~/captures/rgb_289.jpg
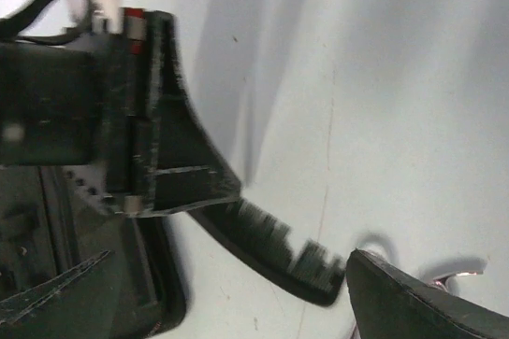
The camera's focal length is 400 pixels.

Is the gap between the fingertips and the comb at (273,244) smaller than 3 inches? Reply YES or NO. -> NO.
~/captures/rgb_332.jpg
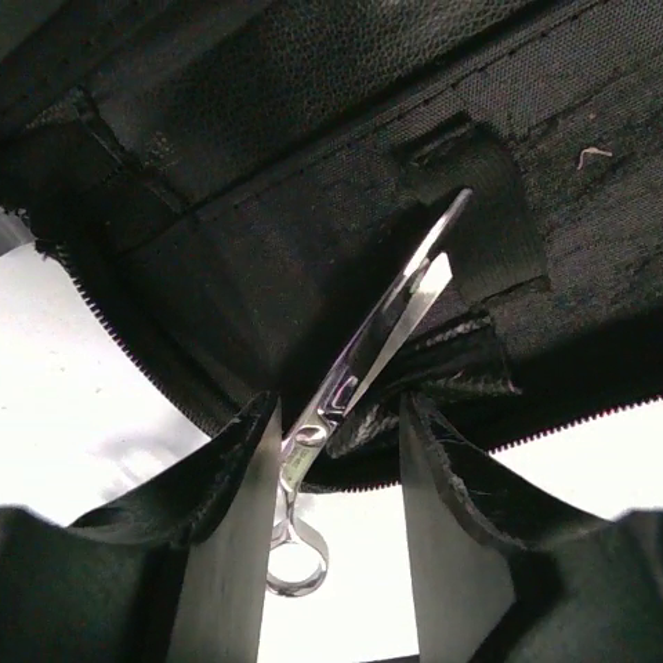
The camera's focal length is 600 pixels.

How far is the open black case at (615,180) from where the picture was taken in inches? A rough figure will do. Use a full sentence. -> In this image, the depth of the open black case at (615,180) is roughly 4 inches.
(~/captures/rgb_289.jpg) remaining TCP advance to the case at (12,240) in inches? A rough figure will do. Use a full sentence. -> The gripper's remaining advance to be level with the case at (12,240) is 5 inches.
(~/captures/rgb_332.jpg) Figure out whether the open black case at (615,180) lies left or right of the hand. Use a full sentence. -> Relative to the gripper, the open black case at (615,180) is on the right.
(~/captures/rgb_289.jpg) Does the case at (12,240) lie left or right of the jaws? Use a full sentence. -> Relative to the end effector, the case at (12,240) falls on the left.
